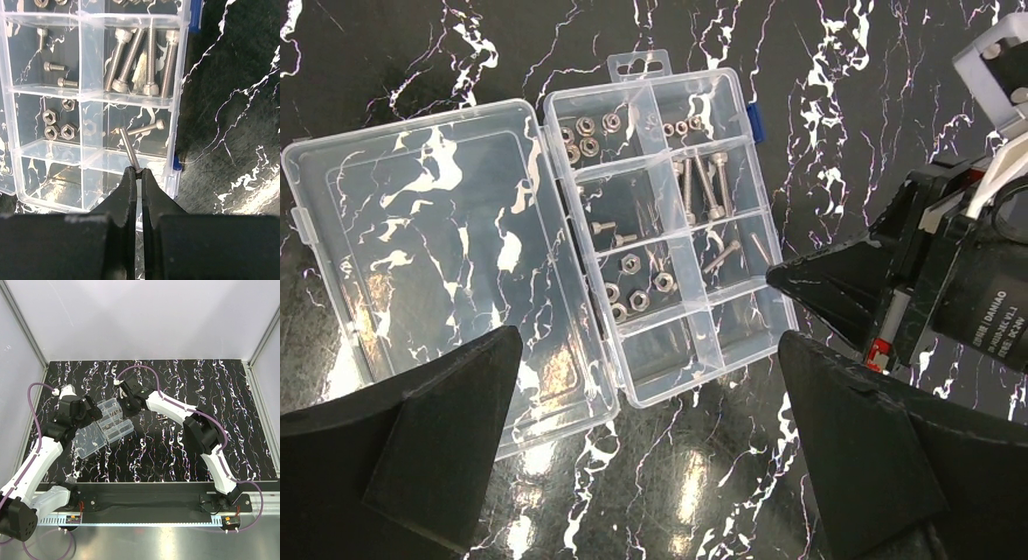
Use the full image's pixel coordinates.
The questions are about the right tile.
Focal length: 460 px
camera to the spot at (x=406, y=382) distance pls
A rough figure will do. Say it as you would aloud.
Ninety-four millimetres.
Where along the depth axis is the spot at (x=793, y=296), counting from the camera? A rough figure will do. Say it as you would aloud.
Two hundred eighty-seven millimetres.
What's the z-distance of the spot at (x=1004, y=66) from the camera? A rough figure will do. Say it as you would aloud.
One hundred sixty-eight millimetres.
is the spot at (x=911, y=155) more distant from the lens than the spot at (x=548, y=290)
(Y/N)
Y.
